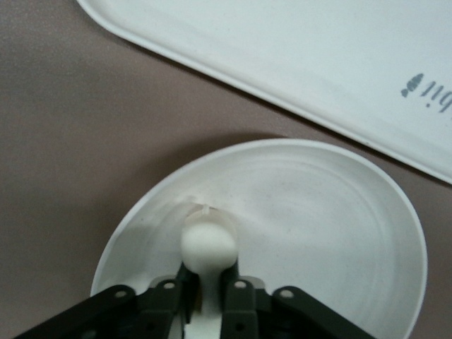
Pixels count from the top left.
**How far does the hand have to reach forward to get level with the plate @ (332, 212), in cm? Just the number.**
0.5

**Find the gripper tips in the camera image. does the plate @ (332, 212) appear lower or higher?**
higher

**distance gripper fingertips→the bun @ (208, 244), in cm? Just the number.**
4.4

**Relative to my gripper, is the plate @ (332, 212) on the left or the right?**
right

